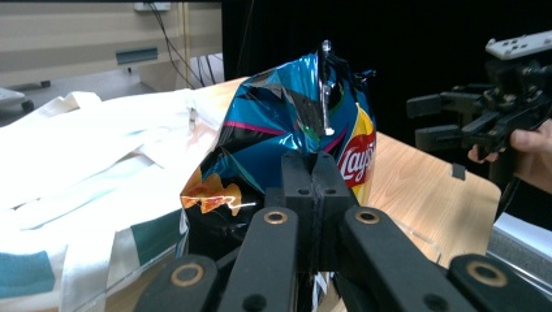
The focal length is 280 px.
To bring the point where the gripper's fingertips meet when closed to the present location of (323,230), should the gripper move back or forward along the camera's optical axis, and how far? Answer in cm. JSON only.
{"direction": "back", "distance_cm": 3.1}

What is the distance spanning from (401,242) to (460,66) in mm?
1209

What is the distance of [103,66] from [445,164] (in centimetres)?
145.0

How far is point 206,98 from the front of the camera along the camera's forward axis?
0.610m

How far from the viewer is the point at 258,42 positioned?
148.0 cm

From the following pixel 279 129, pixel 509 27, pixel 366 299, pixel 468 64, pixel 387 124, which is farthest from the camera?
pixel 387 124

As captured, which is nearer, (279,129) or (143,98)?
(279,129)

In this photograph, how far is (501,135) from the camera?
27.2 cm

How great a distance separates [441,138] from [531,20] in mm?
939

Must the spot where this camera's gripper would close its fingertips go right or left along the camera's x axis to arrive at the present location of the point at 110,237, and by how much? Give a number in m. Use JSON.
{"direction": "left", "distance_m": 0.117}

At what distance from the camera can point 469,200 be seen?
1.400 ft

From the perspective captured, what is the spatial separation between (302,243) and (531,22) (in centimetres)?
119.9

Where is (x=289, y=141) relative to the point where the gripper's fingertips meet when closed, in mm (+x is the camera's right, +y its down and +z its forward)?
(-4, -14, 6)

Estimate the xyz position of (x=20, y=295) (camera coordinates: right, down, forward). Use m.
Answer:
(-0.158, 0.086, 0.174)

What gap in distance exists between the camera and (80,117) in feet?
1.121

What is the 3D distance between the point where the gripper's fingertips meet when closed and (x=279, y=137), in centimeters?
1.9

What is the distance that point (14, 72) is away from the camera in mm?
1106

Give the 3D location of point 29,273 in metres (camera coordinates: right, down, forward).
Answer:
(-0.149, 0.071, 0.170)

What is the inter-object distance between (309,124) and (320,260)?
0.054 metres

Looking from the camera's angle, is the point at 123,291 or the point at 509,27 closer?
the point at 123,291

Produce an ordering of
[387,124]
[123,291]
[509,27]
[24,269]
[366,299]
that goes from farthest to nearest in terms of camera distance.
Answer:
[387,124], [509,27], [123,291], [24,269], [366,299]

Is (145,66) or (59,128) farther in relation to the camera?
(145,66)

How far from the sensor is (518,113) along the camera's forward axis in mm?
274

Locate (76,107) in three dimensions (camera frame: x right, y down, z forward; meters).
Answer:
(-0.280, -0.069, 0.391)

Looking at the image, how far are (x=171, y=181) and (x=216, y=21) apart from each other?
5.053ft

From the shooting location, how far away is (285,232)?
66 millimetres

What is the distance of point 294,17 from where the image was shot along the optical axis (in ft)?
4.571
